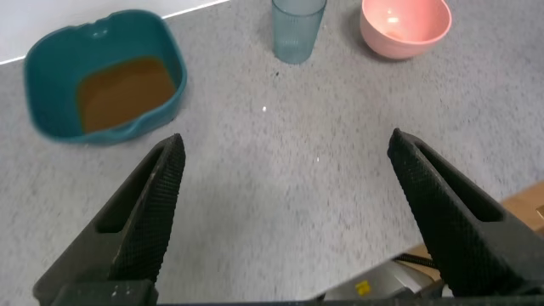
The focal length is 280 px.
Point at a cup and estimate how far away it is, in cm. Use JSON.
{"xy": [297, 30], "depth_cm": 41.6}
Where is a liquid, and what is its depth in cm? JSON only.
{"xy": [127, 89], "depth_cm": 46.4}
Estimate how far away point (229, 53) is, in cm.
50.4
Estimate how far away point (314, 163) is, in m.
0.417
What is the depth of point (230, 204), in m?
0.390
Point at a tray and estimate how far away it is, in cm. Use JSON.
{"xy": [51, 51], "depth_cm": 41.4}
